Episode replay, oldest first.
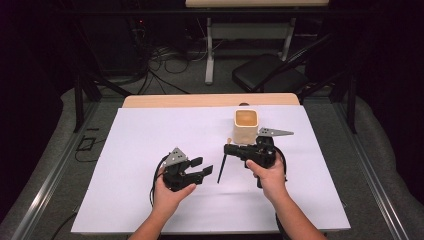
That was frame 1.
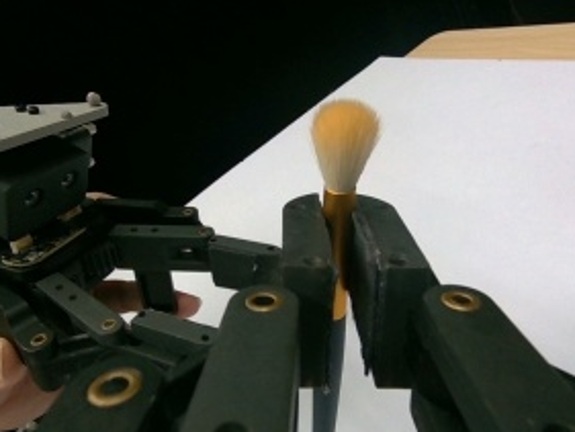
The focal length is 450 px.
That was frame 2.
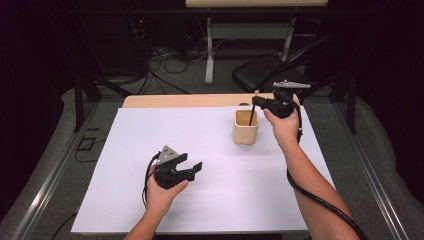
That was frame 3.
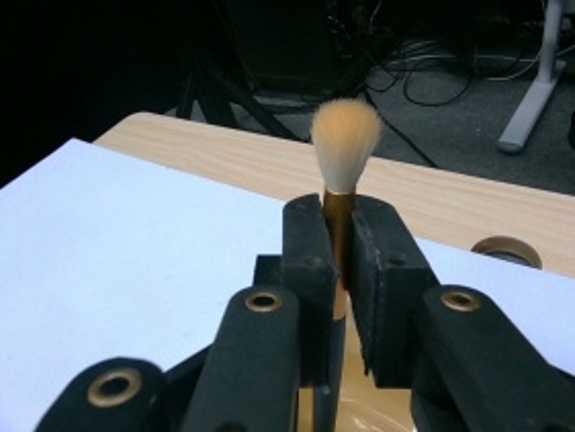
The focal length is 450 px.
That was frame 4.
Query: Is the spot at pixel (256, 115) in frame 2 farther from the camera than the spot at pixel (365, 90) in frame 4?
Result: no
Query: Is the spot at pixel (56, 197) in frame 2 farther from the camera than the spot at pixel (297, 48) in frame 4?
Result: no
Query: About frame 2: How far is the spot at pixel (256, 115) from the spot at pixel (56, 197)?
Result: 1.117 metres
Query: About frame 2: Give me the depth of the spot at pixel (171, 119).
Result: 1.146 metres
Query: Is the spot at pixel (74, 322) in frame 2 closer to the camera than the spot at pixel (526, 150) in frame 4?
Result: yes
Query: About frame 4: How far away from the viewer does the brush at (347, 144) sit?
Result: 0.088 metres
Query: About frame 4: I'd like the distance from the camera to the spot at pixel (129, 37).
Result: 1.471 metres
